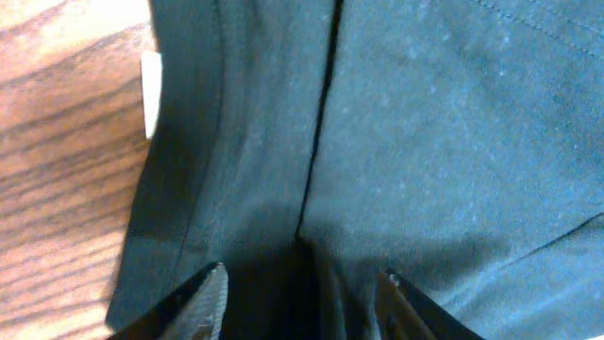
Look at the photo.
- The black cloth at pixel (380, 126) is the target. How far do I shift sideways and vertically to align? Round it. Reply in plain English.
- 0.03 m to the right and 0.03 m up in the end effector's frame.
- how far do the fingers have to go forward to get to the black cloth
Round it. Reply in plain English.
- 0.05 m or so.
